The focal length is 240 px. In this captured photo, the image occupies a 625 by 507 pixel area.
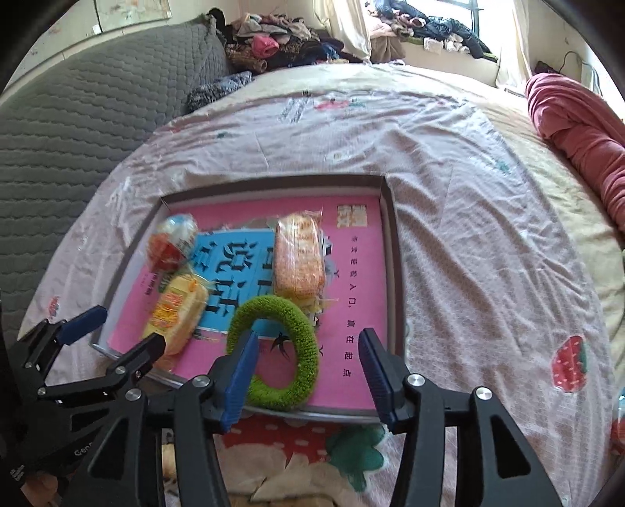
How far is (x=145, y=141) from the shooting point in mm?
645

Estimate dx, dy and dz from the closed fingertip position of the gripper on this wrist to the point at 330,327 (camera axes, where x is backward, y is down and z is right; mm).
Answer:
(-54, 6, 15)

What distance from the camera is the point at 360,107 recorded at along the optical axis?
0.419m

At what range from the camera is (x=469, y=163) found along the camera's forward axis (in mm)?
268

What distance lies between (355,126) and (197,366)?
410mm

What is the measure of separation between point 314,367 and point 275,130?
400 millimetres

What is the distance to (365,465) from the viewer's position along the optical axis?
4.79 inches

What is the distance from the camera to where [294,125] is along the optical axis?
0.385m

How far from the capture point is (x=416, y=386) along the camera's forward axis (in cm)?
7.2

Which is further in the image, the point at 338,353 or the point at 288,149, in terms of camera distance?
the point at 288,149

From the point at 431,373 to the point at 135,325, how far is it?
0.956ft

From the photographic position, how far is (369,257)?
0.693ft

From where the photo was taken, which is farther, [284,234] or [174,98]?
[174,98]

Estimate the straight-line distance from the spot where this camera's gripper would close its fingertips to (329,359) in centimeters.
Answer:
5.0

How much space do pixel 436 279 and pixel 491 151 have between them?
312 mm

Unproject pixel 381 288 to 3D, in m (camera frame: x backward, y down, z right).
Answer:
(-0.193, 0.013, 0.059)

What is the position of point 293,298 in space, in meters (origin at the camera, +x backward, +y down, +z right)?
(-0.177, 0.019, -0.012)

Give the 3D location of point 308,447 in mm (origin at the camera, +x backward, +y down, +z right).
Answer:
(-137, 123, -1)

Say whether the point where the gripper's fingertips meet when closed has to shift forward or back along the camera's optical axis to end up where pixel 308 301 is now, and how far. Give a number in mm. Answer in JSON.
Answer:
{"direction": "forward", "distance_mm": 50}

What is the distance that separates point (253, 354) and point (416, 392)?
0.076 m

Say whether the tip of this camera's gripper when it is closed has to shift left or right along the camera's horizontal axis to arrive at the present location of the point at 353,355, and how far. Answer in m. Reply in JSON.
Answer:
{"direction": "right", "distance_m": 0.031}

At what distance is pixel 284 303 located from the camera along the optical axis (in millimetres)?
164

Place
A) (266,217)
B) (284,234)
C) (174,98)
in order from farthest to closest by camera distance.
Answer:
(174,98) > (266,217) > (284,234)

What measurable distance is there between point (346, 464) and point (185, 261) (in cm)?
23.9

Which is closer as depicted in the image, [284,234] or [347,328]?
[347,328]

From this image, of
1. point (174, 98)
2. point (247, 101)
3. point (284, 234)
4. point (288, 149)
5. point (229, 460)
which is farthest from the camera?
point (174, 98)

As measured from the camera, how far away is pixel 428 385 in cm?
7.1
